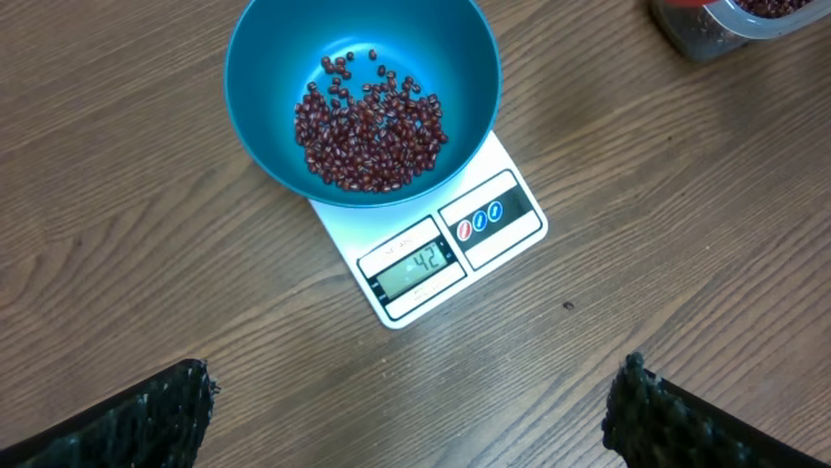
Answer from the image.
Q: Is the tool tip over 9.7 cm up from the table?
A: yes
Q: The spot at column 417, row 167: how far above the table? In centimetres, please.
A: about 4.5 cm
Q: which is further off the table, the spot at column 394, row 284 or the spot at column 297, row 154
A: the spot at column 297, row 154
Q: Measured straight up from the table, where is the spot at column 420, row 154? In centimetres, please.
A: about 4.5 cm
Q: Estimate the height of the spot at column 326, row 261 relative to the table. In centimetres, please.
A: about 0.0 cm
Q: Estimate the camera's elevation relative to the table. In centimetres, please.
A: about 34.0 cm
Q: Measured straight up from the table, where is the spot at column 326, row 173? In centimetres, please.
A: about 4.6 cm
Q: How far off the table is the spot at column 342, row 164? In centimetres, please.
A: about 4.5 cm
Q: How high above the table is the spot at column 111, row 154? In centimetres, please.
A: about 0.0 cm
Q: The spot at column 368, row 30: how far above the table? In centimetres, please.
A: about 4.9 cm
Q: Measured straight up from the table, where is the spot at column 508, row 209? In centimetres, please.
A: about 1.9 cm
